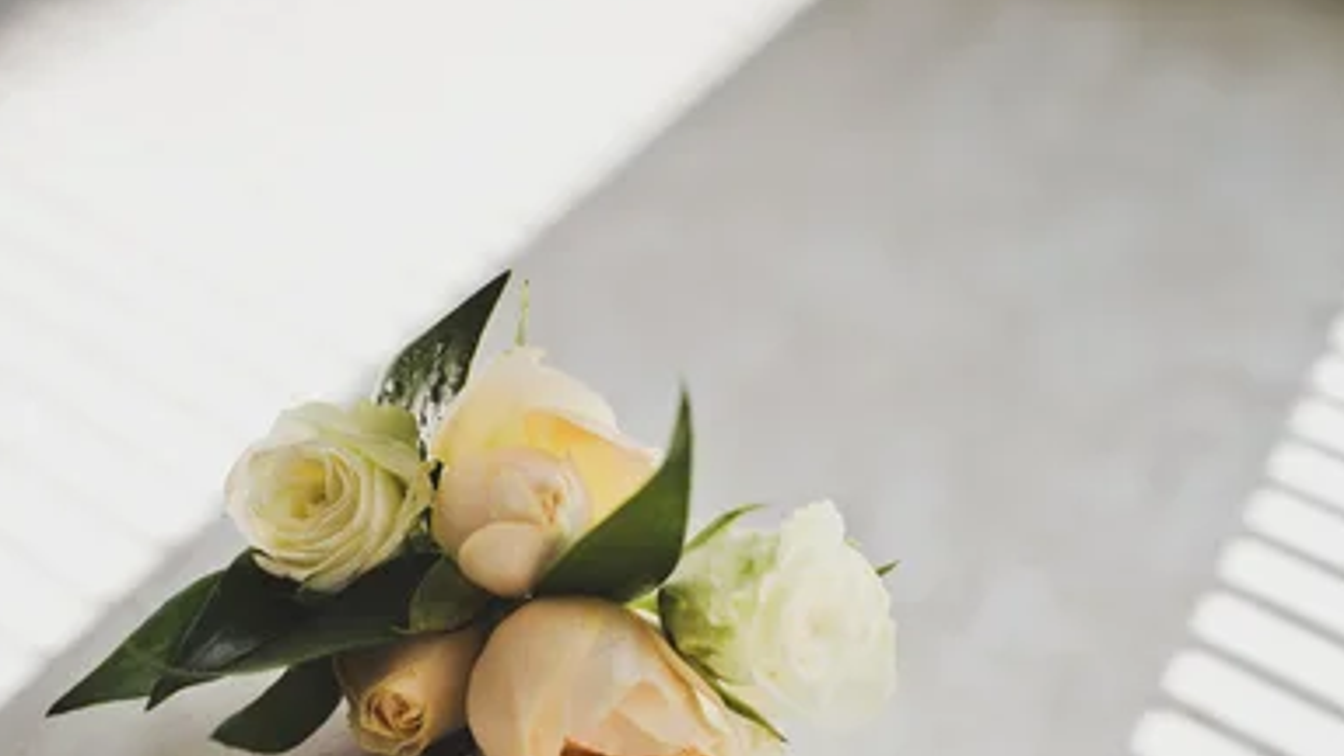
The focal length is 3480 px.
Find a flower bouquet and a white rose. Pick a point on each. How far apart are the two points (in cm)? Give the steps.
Flower bouquet: pixel (512, 596), depth ≈ 42.9 cm
White rose: pixel (526, 470), depth ≈ 42.3 cm
Offset in the image plane ≈ 1.5 cm
Depth offset = 42.9 − 42.3 = 0.6 cm
Distance = √(offset in the image plane² + depth offset²) = √(1.5² + 0.6²) = 1.6 cm
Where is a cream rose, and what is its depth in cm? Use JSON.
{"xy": [607, 715], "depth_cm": 42.0}
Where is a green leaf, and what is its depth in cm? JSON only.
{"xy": [288, 621], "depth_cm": 43.1}
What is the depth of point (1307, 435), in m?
0.55
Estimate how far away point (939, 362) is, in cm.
56.3
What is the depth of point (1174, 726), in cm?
47.3
